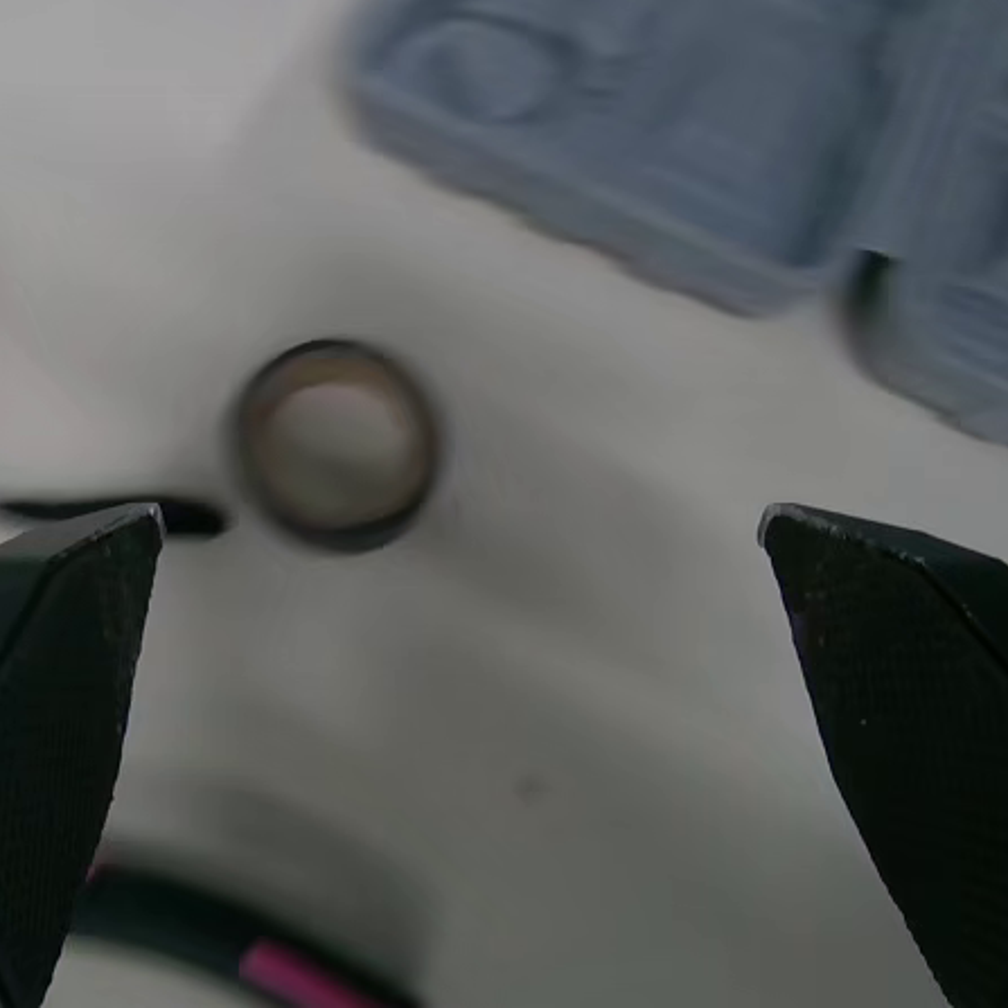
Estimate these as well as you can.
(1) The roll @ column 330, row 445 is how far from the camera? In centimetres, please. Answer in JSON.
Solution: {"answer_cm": 17.3}
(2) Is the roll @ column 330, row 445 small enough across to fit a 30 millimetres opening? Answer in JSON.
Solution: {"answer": false}
